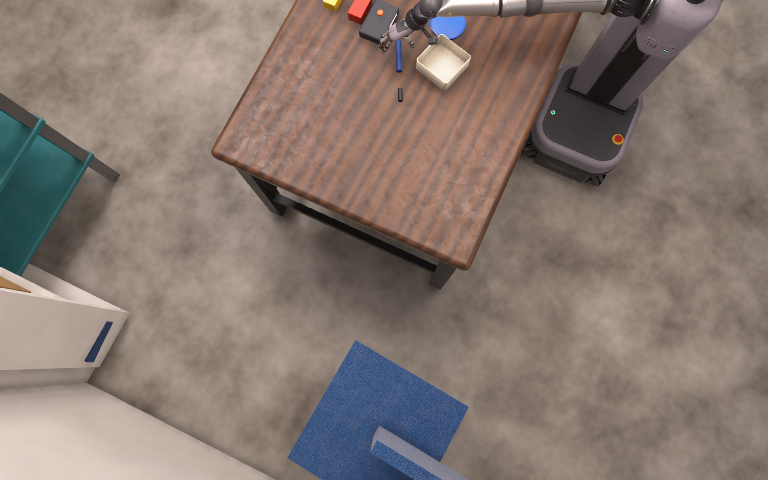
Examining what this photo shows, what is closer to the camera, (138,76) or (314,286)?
(314,286)

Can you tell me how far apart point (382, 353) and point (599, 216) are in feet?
3.853

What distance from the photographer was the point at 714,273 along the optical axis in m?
2.446

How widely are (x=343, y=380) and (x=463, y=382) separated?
66.7cm

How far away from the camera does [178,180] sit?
8.401 ft

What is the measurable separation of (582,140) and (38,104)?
256.1 cm

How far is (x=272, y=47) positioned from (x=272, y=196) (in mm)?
641

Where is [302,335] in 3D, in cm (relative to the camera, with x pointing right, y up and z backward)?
(-36.0, -42.2, -240.3)

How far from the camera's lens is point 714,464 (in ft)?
7.467

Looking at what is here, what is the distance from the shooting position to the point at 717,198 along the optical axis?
2.520 metres

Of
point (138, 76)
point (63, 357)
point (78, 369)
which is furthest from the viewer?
point (138, 76)

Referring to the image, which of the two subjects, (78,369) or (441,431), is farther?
(78,369)

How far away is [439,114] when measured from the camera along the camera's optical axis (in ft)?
5.843

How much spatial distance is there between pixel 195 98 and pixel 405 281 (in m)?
1.354

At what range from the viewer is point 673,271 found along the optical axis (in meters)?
2.450

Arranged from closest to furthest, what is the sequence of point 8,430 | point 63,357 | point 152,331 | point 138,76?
point 8,430 < point 63,357 < point 152,331 < point 138,76

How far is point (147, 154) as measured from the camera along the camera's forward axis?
8.496 feet

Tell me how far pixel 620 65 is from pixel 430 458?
5.271ft

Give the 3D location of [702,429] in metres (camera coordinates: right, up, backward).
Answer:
(1.349, -0.803, -2.306)

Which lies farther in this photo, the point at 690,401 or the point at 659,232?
the point at 659,232

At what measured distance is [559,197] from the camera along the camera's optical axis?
2527 mm

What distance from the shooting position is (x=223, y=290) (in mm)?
2448

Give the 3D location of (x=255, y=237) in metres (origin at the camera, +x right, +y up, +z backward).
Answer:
(-0.590, 0.011, -2.499)
